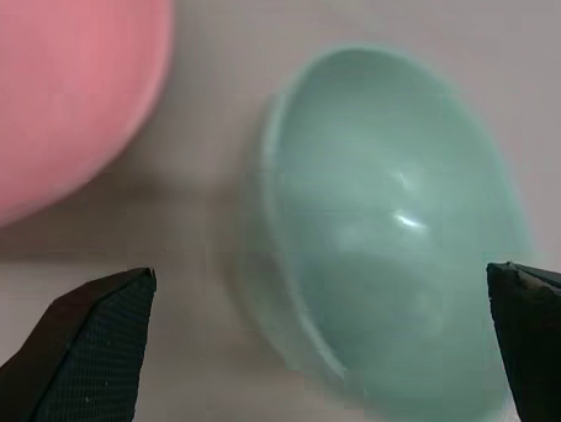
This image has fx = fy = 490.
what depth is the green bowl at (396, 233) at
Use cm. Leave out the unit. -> 22
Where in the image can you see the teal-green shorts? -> not in view
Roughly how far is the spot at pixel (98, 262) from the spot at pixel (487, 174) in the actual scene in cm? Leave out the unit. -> 18
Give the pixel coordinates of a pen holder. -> can't see any pen holder
